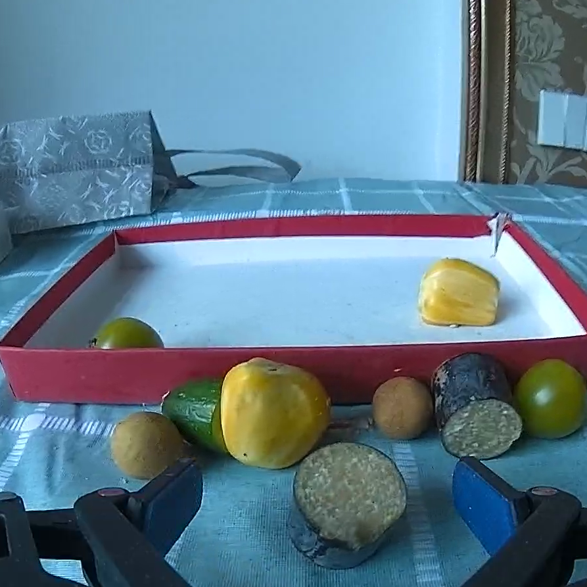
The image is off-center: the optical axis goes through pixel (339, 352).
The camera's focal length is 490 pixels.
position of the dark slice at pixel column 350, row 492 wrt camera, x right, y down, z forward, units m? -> (0.007, 0.044, 0.145)
